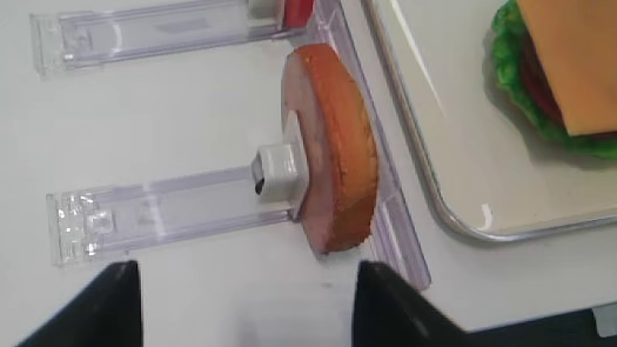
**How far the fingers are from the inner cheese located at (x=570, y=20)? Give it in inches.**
The inner cheese located at (x=570, y=20) is located 10.5 inches from the end effector's fingertips.

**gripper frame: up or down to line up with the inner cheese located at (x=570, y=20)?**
In the end effector's frame, pointing straight at the inner cheese located at (x=570, y=20) requires the gripper to move up.

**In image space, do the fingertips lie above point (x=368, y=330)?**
Yes.

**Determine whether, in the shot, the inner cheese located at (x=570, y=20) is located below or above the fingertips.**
The inner cheese located at (x=570, y=20) appears above the fingertips in the shot.

